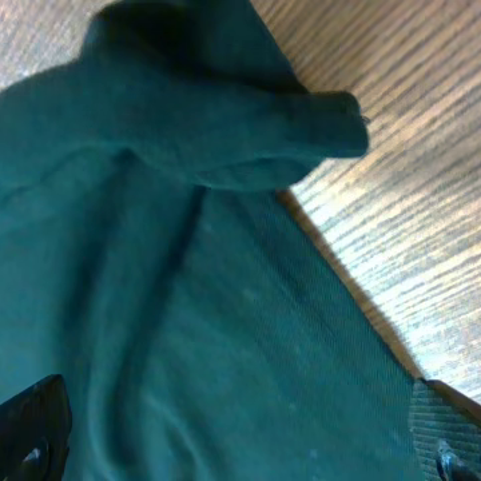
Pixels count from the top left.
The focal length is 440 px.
Q1. quick check: the shirt fabric located at (161, 294) left or right of the tool tip
A1. Pretty sure it's left.

Q2. How far past the fingertips, in the pointing direction, is the shirt fabric located at (161, 294)?
A2. Something like 8.0 cm.

